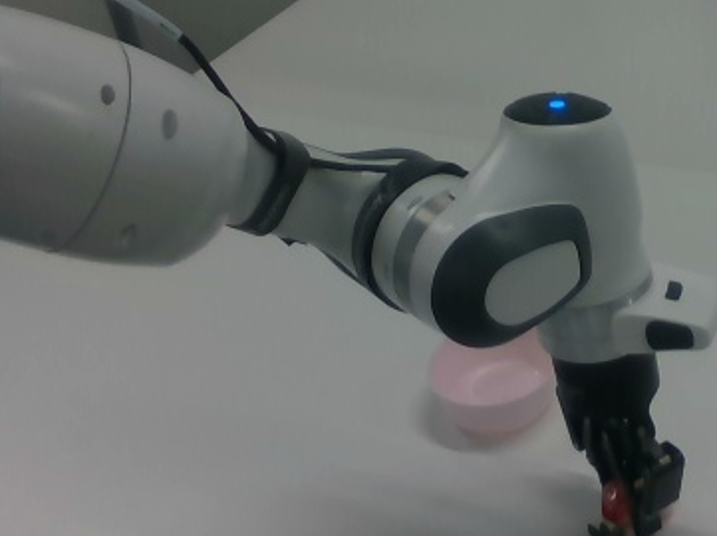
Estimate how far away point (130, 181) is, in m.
0.556
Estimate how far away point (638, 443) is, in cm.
85.5
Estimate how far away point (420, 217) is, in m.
0.740
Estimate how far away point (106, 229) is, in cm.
56.3
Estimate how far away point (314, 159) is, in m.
0.761
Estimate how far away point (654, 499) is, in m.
0.861
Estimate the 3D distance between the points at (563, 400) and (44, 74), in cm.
44.9
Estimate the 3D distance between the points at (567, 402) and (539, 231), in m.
0.182
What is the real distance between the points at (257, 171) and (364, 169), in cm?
8.6
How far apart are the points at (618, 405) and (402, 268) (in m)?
0.201
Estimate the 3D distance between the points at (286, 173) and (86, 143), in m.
0.204
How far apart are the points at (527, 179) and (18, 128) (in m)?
0.303
